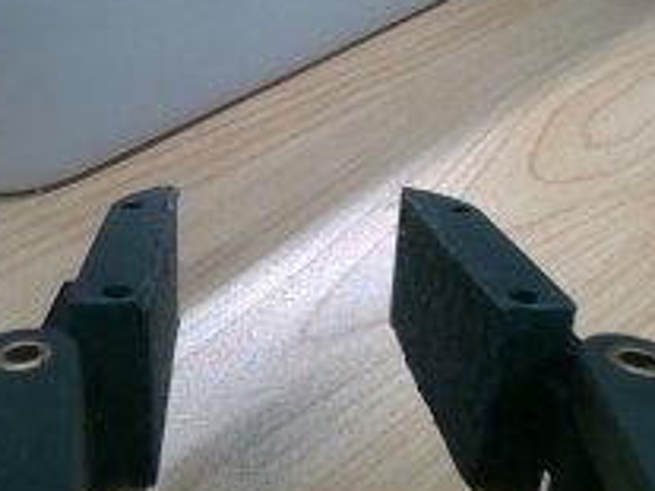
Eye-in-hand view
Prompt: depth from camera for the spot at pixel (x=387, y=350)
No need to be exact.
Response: 14 cm.

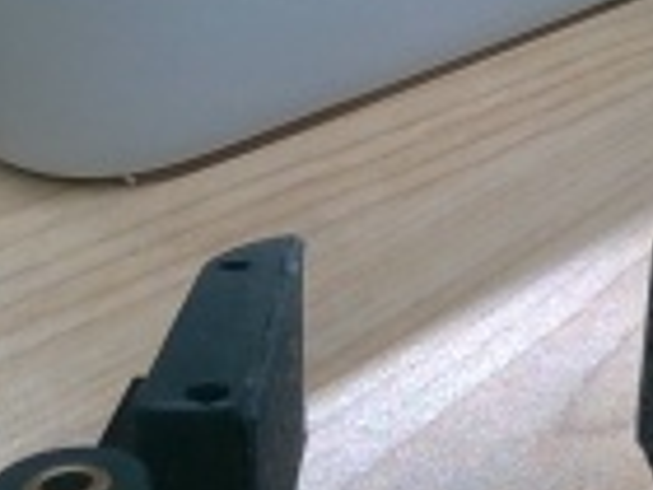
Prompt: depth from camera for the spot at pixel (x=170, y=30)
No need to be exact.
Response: 13 cm.

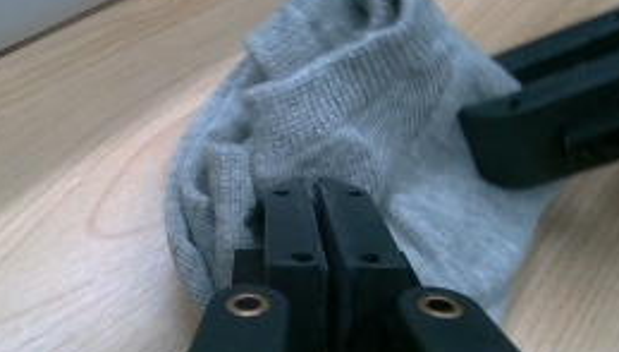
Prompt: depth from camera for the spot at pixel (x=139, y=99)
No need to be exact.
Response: 14 cm.

